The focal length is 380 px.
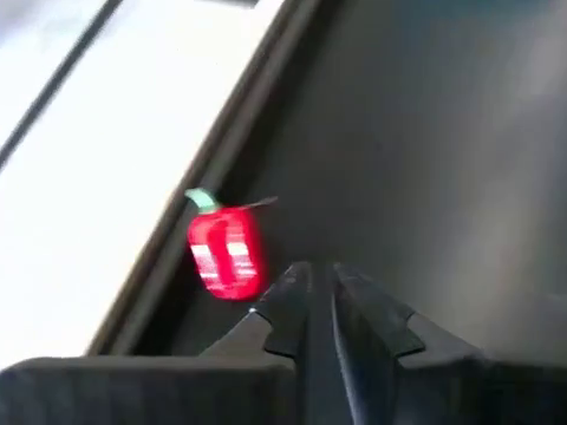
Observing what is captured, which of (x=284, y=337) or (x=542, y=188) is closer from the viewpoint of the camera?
(x=284, y=337)

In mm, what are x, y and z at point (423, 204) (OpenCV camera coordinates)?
(60, -3, 163)

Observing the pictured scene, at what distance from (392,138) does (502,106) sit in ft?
0.17

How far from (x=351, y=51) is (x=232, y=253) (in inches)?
4.94

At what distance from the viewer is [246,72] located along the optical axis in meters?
0.19

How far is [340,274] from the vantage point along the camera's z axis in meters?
0.10

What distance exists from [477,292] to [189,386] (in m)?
0.14

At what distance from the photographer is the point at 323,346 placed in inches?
5.92

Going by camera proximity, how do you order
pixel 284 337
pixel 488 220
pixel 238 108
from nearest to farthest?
1. pixel 284 337
2. pixel 488 220
3. pixel 238 108

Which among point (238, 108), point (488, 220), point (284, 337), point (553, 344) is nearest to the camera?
point (284, 337)

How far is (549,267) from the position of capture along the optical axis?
0.14 metres

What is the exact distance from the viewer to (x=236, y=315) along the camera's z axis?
161mm

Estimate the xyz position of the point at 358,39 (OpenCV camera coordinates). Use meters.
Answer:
(0.040, -0.092, 0.203)

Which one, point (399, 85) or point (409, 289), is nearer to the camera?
point (409, 289)

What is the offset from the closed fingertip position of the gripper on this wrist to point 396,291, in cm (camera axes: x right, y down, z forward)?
(3.3, 1.2, 4.4)

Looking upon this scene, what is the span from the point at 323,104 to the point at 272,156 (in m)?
0.04

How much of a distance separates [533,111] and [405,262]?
92 millimetres

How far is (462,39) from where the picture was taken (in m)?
0.19

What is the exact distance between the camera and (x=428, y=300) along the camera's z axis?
14.9 centimetres

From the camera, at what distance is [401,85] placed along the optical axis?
0.19 m

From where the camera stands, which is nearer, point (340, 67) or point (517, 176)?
point (517, 176)

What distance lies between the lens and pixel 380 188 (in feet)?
0.56

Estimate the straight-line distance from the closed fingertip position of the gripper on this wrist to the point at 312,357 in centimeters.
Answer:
5.4

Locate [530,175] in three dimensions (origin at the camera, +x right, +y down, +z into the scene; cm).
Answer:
(10.5, -1.6, 15.9)

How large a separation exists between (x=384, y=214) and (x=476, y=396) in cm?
13.1

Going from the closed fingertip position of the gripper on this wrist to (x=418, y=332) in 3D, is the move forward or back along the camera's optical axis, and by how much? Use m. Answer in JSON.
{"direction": "back", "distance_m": 0.044}

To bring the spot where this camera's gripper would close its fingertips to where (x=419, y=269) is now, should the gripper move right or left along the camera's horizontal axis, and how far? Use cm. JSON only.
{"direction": "right", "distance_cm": 4.3}
